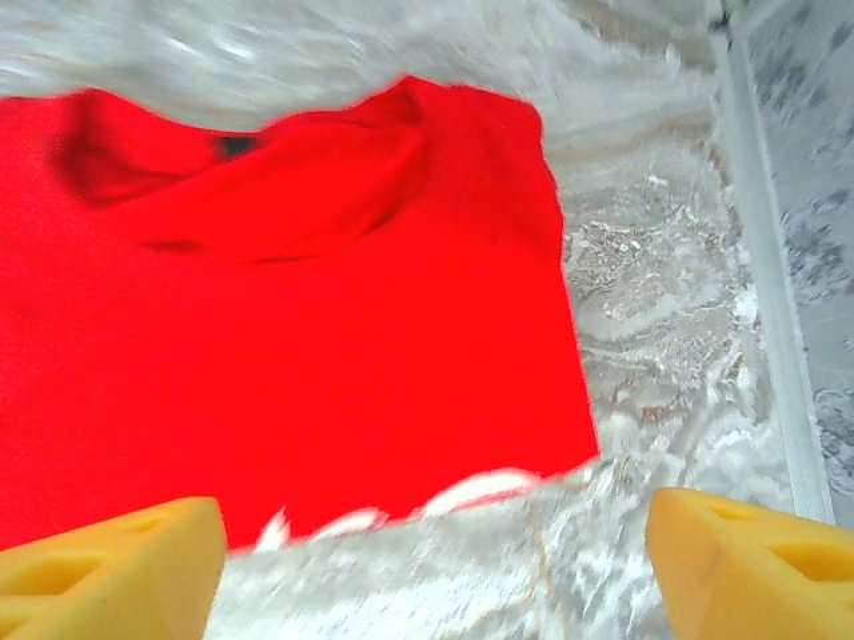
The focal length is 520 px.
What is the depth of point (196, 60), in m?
0.243
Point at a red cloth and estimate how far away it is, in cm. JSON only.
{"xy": [315, 326], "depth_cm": 20.2}
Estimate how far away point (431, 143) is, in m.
0.219
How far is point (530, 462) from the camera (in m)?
0.210
